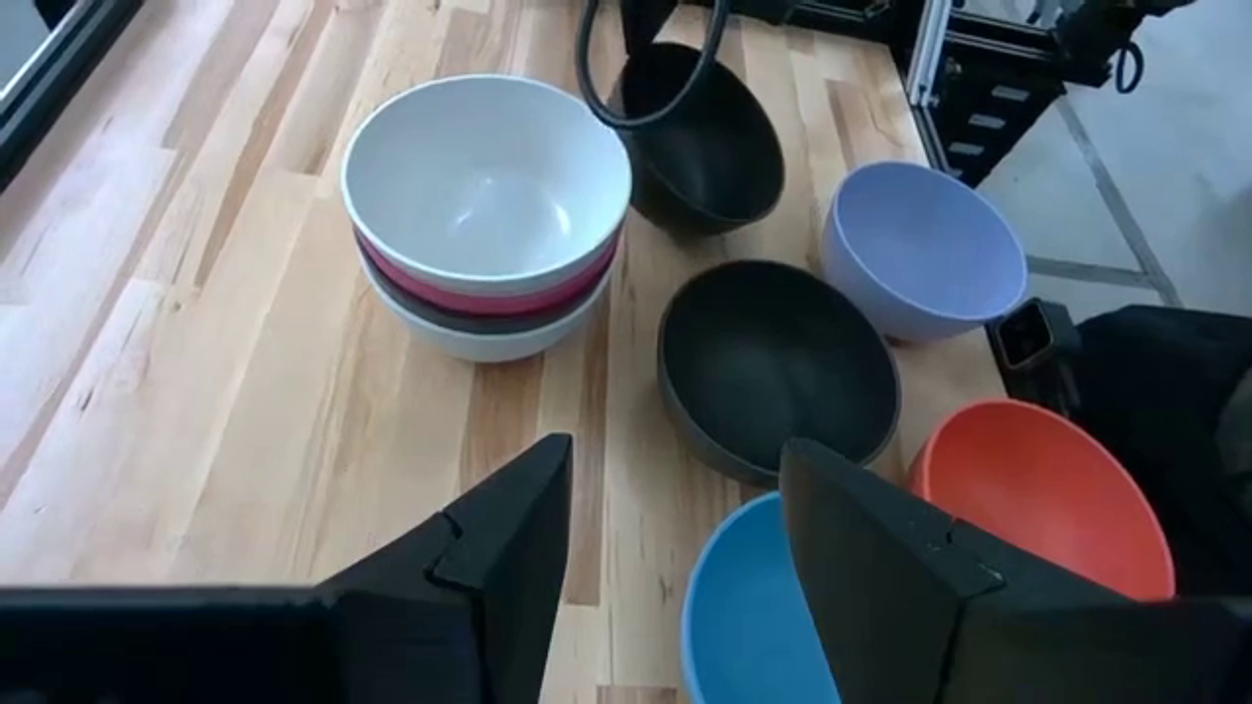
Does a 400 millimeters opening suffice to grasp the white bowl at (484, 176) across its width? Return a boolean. True
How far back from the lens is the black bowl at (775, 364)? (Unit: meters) It's roughly 0.439 meters from the lens.
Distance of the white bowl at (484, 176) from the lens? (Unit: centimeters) Approximately 39.6 centimeters.
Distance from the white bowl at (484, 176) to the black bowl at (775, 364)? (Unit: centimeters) They're about 22.9 centimeters apart.
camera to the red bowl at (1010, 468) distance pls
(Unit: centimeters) Roughly 42.1 centimeters.
